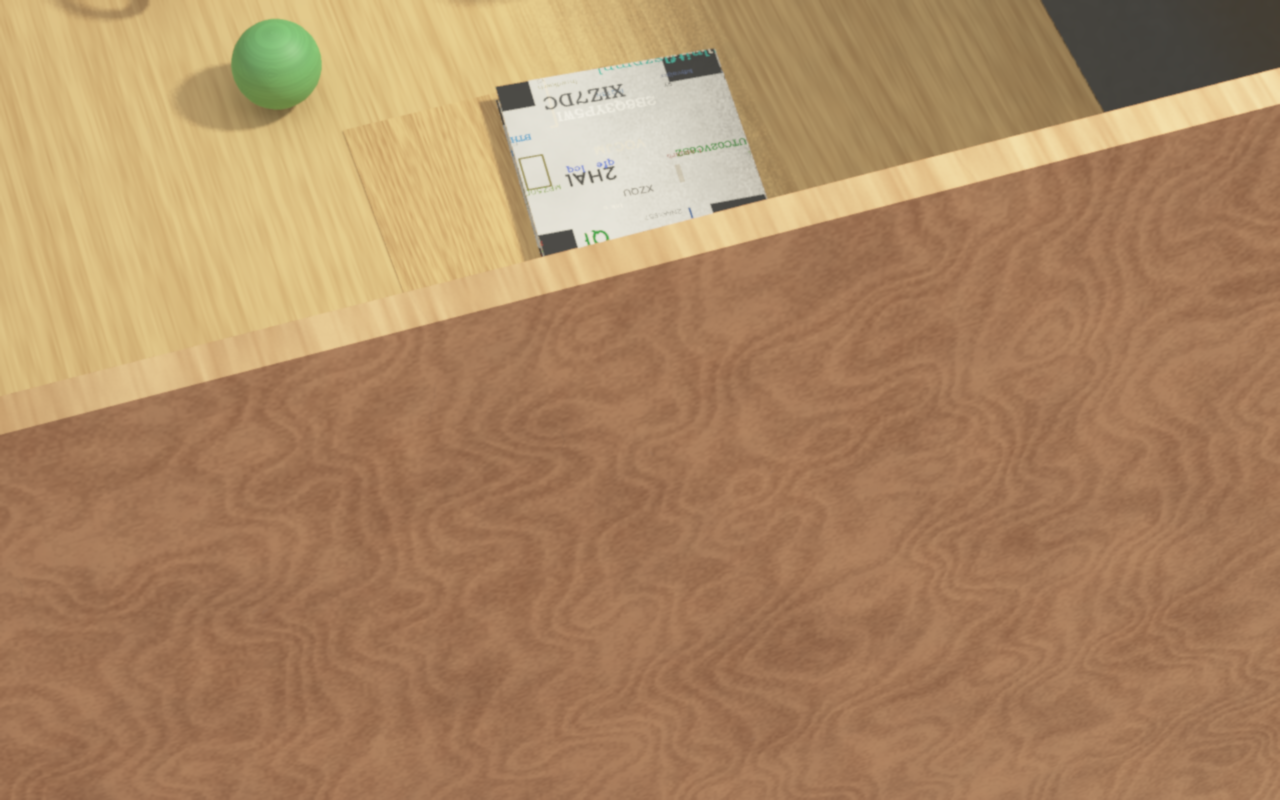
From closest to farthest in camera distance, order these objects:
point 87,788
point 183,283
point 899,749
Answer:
point 87,788 → point 899,749 → point 183,283

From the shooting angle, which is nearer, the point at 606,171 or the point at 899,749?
the point at 899,749

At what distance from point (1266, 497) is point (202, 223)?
78.2 centimetres

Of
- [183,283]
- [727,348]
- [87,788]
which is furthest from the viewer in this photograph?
[183,283]

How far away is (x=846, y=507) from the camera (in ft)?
5.259

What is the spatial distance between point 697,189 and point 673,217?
0.098ft

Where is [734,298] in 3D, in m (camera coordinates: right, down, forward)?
(0.043, -0.046, 1.432)

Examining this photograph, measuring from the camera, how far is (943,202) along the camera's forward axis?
142.8cm

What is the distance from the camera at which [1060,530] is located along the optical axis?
1.692 metres

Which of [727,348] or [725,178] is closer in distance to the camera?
[727,348]

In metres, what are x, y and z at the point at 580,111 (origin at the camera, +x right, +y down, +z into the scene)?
(-0.041, -0.200, 2.193)

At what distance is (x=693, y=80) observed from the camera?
2211 mm

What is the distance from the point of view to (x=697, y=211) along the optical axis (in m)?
2.140

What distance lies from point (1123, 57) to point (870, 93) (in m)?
0.245

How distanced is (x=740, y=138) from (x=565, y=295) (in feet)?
2.649

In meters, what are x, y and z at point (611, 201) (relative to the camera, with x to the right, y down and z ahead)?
(-0.019, -0.134, 2.145)

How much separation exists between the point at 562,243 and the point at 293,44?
0.776ft

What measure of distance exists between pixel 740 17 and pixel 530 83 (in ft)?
0.554

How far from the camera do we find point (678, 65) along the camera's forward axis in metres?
2.219

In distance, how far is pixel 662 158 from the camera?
2168 millimetres

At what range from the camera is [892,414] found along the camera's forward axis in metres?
1.550

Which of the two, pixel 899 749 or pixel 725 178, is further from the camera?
pixel 725 178

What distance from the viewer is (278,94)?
217.6 centimetres
